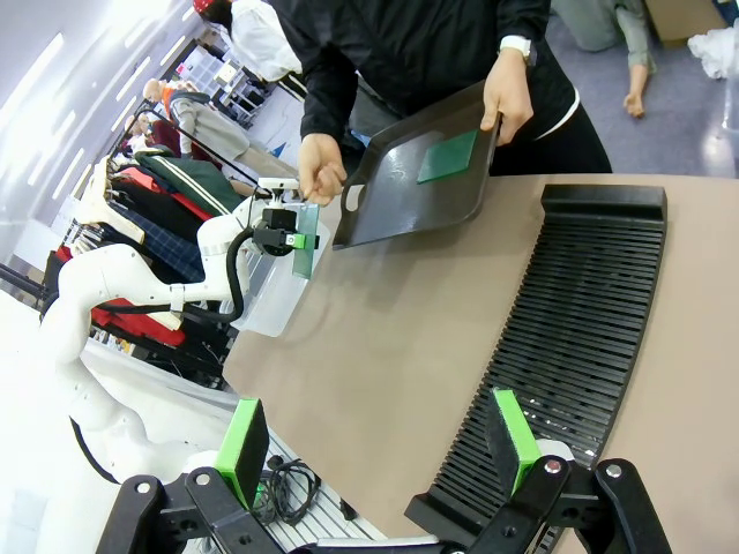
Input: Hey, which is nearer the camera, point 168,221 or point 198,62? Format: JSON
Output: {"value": "point 168,221"}
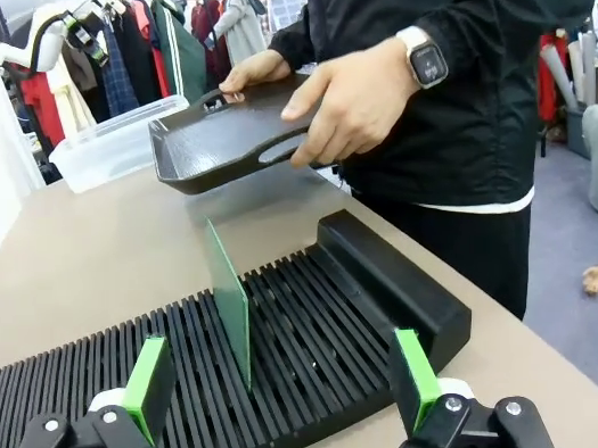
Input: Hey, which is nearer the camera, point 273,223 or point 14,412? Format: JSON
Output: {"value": "point 14,412"}
